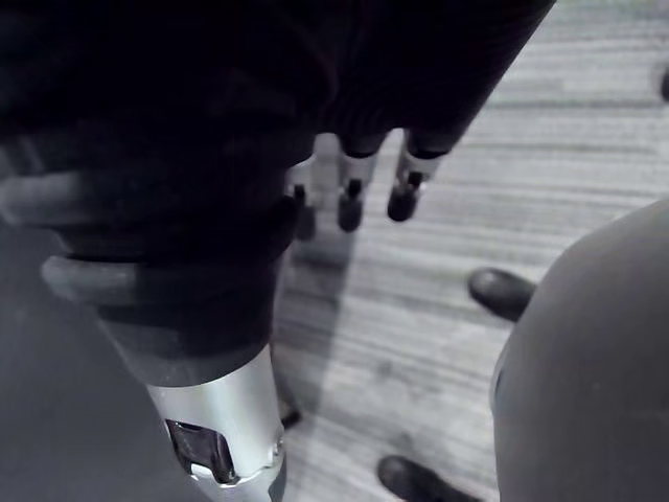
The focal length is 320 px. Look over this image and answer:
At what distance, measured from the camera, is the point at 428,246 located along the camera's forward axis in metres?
0.549

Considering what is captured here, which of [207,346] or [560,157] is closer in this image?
[207,346]

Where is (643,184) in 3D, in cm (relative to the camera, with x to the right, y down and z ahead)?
(44.7, -10.7, 43.2)

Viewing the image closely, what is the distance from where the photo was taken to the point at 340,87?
6.8cm

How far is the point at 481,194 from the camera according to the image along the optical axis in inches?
20.41

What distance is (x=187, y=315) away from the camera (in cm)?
6.4

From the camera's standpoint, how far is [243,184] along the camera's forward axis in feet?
0.179

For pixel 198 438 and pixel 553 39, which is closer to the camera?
pixel 198 438

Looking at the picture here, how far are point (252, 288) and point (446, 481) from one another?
60.5cm

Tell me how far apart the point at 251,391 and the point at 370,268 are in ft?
1.700

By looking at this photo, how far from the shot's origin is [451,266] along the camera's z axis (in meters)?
0.531

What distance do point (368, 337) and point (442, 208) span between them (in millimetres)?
265

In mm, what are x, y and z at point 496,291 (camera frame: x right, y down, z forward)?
(269, 47, 493)

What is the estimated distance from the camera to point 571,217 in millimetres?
466

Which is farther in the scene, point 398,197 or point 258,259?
point 398,197

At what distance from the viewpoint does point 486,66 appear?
0.072 m

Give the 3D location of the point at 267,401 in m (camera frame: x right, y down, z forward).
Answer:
(-0.016, 0.039, 0.087)

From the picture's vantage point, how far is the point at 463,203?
528 millimetres

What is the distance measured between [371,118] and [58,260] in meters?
0.079

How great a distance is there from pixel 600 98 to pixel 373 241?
0.399 m

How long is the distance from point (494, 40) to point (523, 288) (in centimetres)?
50.3

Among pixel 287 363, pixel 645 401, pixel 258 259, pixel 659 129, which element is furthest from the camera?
pixel 287 363

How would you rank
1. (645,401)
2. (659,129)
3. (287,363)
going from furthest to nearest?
(287,363)
(659,129)
(645,401)
